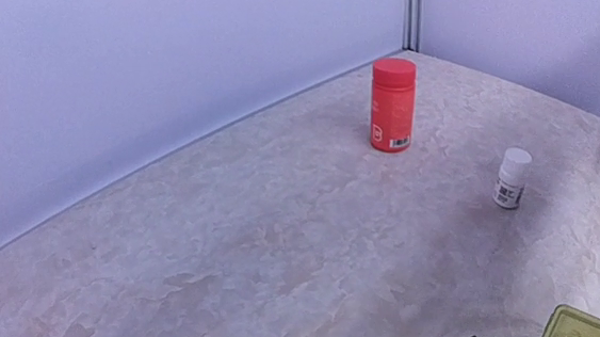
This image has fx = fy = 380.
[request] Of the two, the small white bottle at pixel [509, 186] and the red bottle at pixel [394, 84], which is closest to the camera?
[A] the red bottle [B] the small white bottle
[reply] B
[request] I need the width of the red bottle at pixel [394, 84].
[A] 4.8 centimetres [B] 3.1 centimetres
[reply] A
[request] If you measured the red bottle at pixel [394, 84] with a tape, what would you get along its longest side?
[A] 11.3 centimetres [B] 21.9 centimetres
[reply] A
